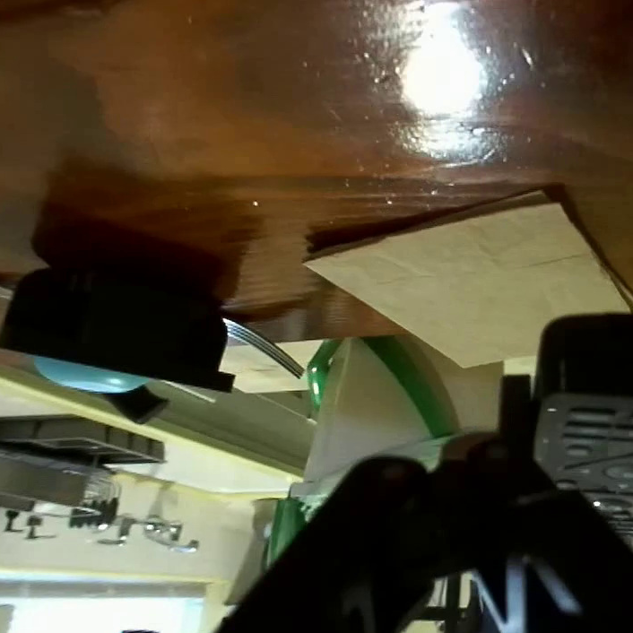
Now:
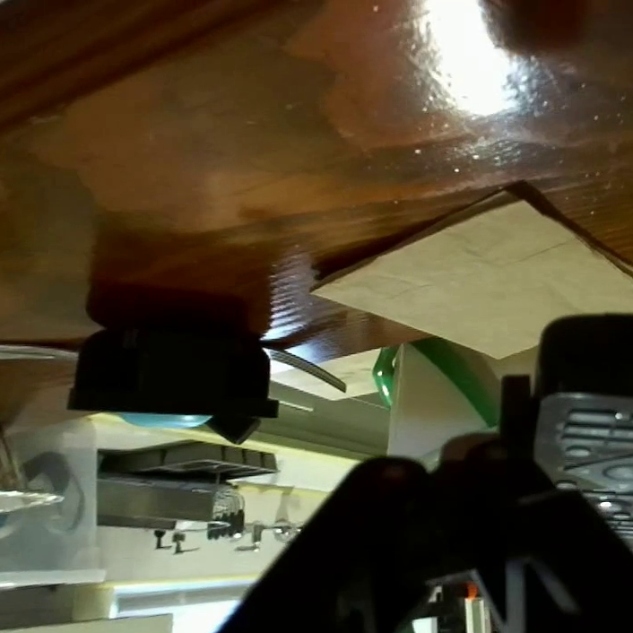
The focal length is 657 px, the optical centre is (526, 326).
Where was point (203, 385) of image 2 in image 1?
[155, 345]
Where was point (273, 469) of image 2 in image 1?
[159, 458]
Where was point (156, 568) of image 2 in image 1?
[1, 553]
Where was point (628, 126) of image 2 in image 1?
out of view
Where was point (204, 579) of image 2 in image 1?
[55, 571]
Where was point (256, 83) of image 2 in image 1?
[335, 23]
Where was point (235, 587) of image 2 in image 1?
[90, 583]
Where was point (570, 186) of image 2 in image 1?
[603, 199]
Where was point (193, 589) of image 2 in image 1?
[39, 581]
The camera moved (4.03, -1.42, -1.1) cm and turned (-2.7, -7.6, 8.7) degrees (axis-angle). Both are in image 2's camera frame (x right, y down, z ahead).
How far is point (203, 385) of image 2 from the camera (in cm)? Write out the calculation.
In image 1: (155, 345)
Lens distortion: small
Without the rotation = (155, 345) rotated by (2.7, 7.6, -8.7) degrees = (267, 360)
Parallax in x = 267 - 203 = 64 px
Pixels from centre = 267 - 526 = -259 px
Depth = (focal length · move right - pixels from centre · move ahead) / parallax = (657 · 4.03 - (-259) · (-1.1)) / 64 = (2647.71 - 284.9) / 64 = 2362.81 / 64 = 36.9 cm
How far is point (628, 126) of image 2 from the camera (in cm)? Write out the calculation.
In image 1: out of view, so can't triangulate
Estimated depth ≈ 24.3 cm
